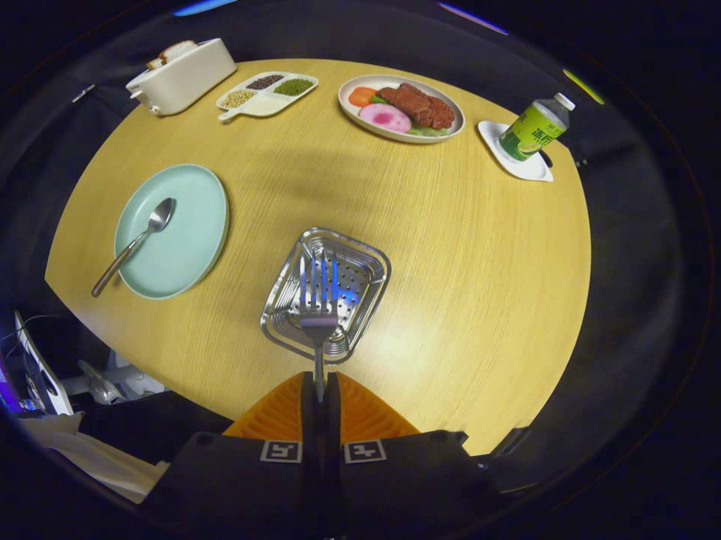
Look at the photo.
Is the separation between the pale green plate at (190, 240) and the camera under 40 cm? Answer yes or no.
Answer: Yes
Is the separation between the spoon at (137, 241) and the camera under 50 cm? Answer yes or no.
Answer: Yes
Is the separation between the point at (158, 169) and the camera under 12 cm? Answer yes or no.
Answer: No
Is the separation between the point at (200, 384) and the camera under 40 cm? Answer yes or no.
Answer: Yes
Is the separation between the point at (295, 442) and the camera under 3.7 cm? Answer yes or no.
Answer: No
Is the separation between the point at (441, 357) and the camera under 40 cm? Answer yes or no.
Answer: Yes
